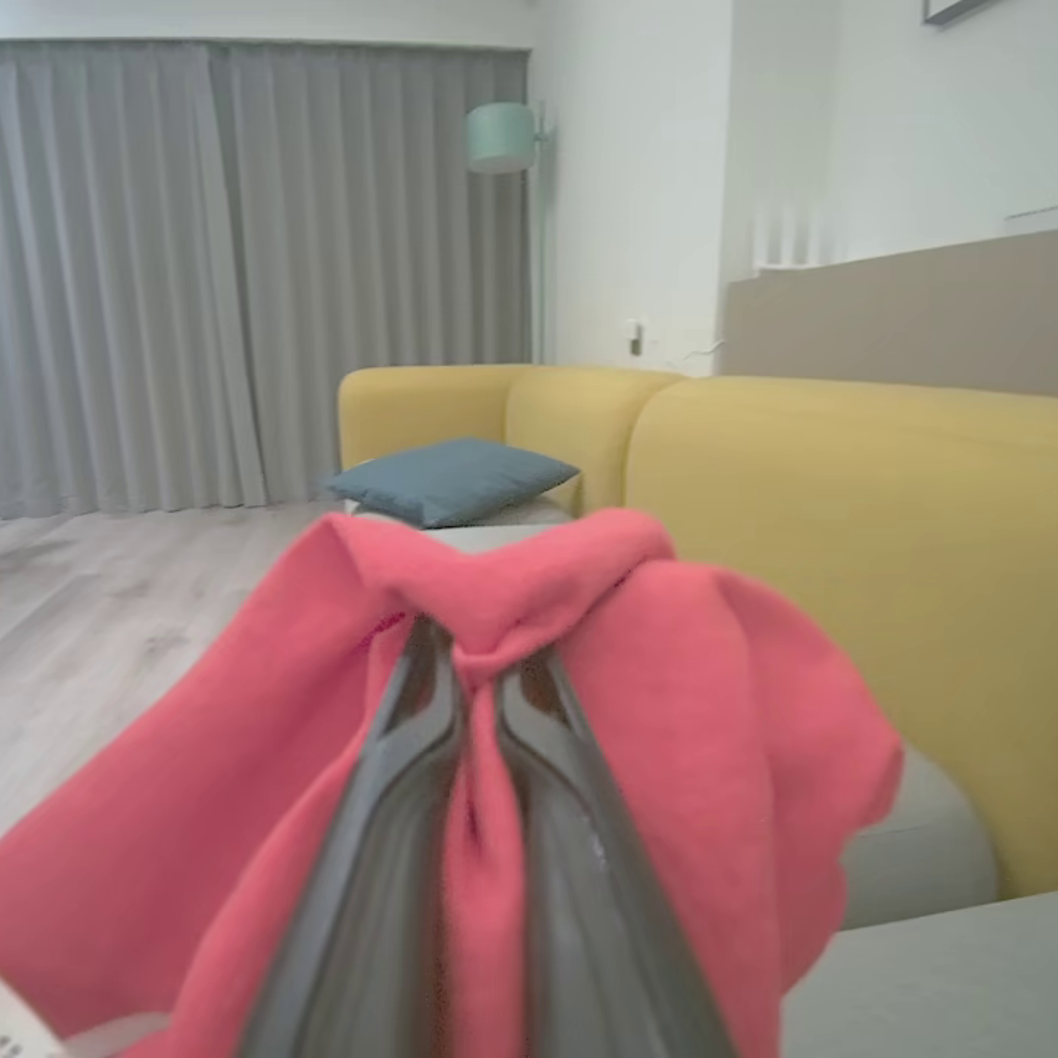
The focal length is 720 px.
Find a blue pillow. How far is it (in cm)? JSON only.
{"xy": [453, 476], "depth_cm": 170.1}
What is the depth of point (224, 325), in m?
3.384
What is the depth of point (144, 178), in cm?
317.9
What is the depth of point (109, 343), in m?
3.323
